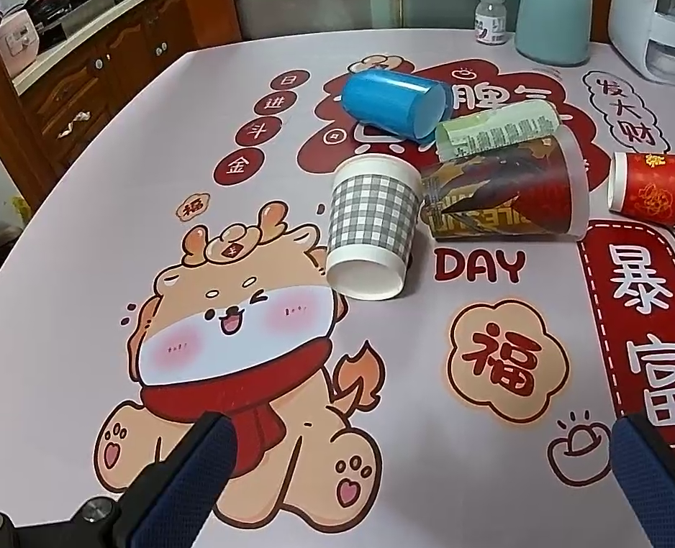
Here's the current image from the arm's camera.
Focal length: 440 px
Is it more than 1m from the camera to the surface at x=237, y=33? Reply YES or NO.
NO
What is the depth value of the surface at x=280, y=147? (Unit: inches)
around 18.5in
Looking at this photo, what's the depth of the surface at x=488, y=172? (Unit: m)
around 0.291m
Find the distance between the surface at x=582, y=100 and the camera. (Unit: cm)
around 46.4cm
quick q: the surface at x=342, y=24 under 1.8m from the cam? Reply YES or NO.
YES
